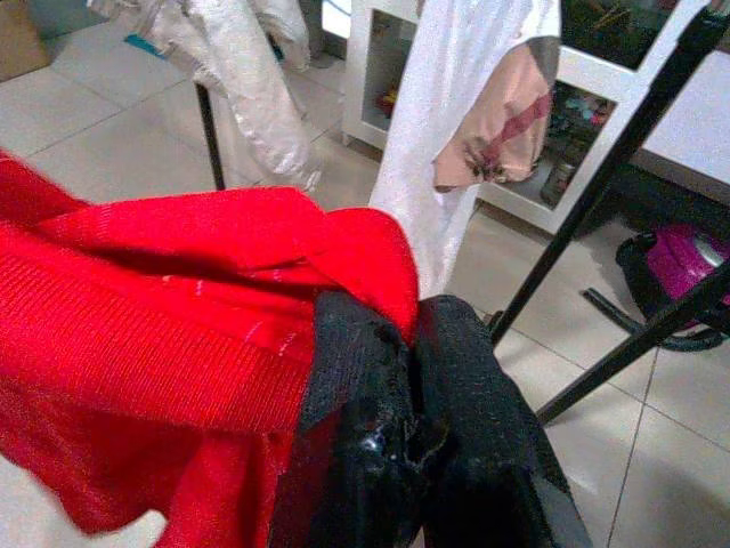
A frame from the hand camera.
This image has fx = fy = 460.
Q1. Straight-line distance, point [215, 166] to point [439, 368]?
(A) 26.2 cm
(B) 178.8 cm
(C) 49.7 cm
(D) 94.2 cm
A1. D

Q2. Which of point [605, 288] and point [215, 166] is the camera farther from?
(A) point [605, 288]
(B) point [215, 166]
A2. A

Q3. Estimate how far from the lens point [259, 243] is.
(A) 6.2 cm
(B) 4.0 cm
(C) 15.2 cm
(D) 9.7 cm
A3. D

